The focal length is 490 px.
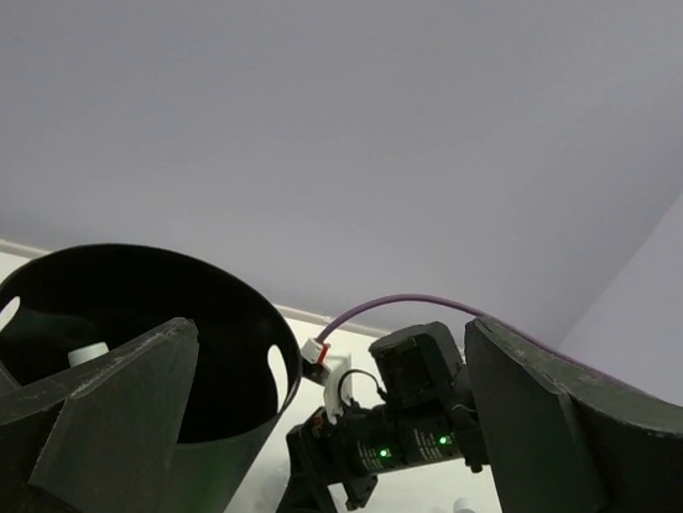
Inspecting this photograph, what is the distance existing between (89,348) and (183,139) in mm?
385

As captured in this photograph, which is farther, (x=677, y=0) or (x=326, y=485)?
(x=677, y=0)

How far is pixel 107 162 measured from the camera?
0.69m

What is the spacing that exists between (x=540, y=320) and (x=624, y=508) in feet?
3.51

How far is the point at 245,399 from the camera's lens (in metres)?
0.40

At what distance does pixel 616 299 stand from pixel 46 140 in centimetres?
107.4

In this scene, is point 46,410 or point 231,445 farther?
point 231,445

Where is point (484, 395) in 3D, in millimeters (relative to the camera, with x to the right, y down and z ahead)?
(39, 38, 130)

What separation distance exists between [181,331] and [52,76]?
632 millimetres

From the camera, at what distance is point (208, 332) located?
1.367ft

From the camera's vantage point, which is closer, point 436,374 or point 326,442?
point 436,374

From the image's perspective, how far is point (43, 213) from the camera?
71.1 centimetres

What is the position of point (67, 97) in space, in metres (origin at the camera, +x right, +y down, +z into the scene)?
(-0.356, -0.206, 0.636)

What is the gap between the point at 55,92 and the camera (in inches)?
24.81

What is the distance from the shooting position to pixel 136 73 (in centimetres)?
63.8

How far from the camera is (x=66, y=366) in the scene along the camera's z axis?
1.270 ft

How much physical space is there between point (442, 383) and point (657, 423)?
0.35 meters

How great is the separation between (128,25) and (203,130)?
0.15 m

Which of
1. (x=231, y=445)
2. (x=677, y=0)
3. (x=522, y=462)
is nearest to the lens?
(x=522, y=462)

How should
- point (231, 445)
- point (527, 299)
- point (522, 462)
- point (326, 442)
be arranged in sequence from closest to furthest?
point (522, 462)
point (231, 445)
point (326, 442)
point (527, 299)

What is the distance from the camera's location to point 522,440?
3.99 inches

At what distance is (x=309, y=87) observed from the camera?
0.69m

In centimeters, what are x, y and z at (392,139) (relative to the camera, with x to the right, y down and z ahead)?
(8.0, -18.1, 75.7)
